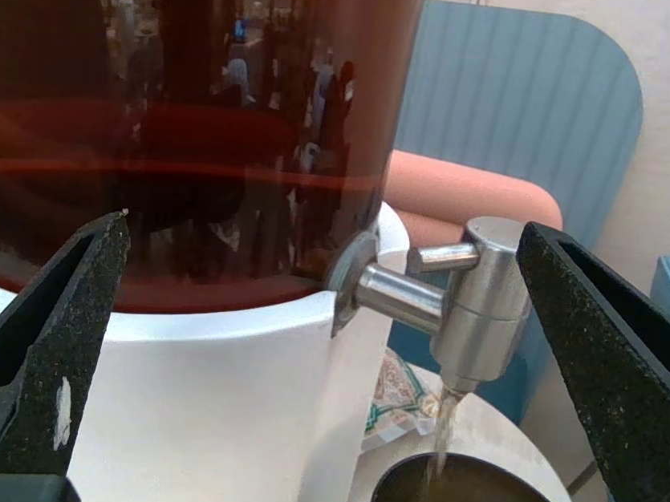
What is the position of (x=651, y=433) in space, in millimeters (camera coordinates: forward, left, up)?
(83, -47, -27)

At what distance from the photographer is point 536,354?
1.185 meters

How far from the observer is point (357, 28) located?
0.533 ft

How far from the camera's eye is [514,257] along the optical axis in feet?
0.575

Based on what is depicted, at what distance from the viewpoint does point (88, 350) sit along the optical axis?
0.101 m

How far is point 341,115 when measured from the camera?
0.562 ft

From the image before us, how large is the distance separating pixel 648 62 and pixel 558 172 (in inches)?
9.10

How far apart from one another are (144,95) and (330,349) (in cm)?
11.2

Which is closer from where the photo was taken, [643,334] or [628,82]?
[643,334]

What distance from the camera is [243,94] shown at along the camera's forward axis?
0.151 m

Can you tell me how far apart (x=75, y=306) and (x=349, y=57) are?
0.114 meters

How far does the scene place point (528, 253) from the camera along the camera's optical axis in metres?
0.131

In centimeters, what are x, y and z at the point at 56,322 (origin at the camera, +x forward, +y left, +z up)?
(8.5, 4.8, -1.2)

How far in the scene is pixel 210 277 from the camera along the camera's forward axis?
169mm

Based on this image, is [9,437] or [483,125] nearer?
[9,437]

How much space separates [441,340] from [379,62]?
0.100 meters

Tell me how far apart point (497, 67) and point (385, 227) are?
901mm

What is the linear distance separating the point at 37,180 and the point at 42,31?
0.044 meters

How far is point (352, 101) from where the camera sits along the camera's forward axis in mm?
173

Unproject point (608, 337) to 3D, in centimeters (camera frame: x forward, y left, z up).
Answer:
(9.5, -4.7, -1.5)

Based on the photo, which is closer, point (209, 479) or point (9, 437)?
point (9, 437)

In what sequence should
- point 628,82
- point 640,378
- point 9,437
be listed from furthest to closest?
point 628,82 → point 640,378 → point 9,437

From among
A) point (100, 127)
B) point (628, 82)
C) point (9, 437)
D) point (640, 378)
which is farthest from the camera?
point (628, 82)
